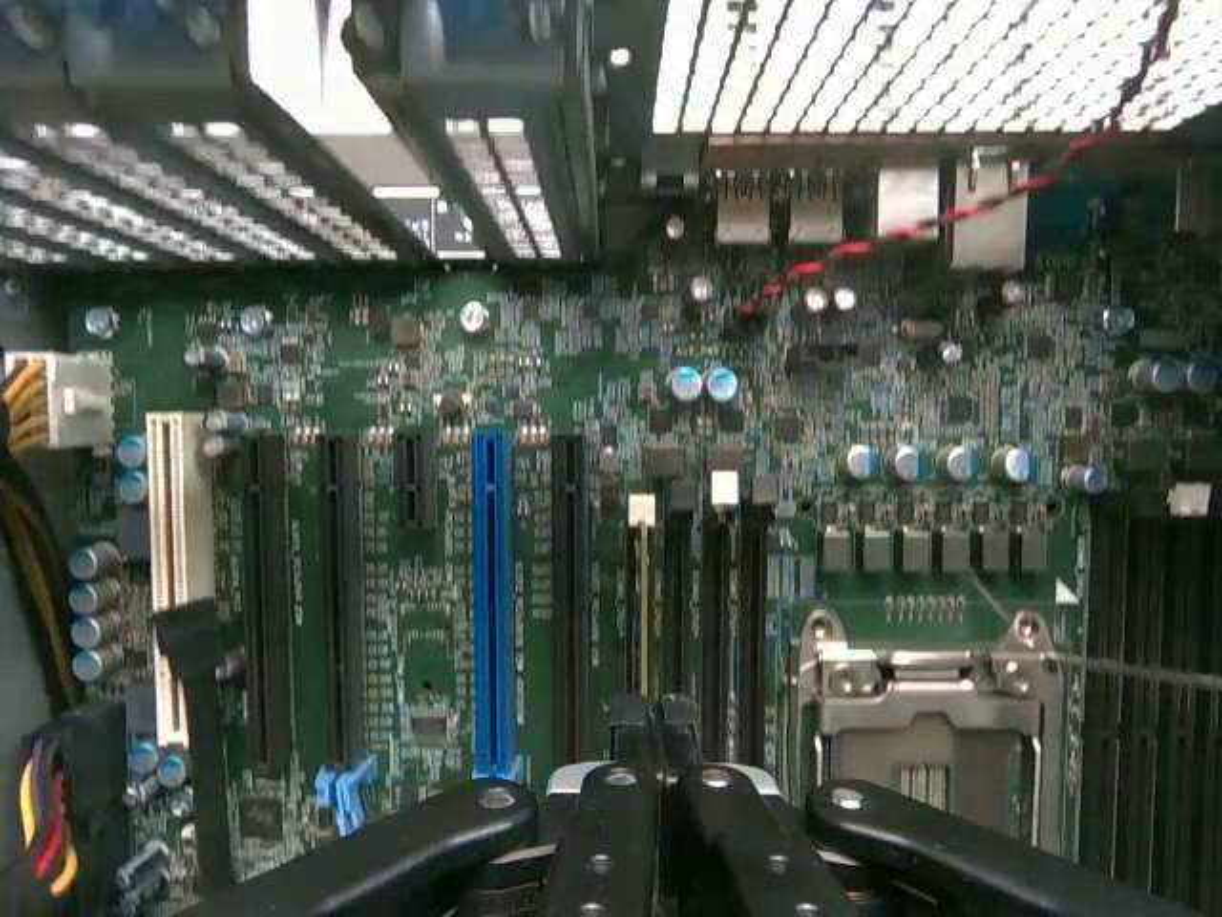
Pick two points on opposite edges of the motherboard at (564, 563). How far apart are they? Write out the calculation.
Real span ≈ 27.1 cm
Edges: (74, 593), (1088, 533)
Span in the image = √((1088 − 74)² + (593 − 533)²) = 1016 px
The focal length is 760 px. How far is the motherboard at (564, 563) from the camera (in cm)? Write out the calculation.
Distance from the camera = focal length × real span / span in the image = 760 × 27.1 / 1016 = 20.3 cm
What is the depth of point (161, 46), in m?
0.090
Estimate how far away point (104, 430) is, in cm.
19.8
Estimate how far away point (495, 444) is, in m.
0.194
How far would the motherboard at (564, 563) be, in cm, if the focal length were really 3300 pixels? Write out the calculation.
Distance from the camera = focal length × real span / span in the image = 3300 × 27.1 / 1016 = 88.0 cm
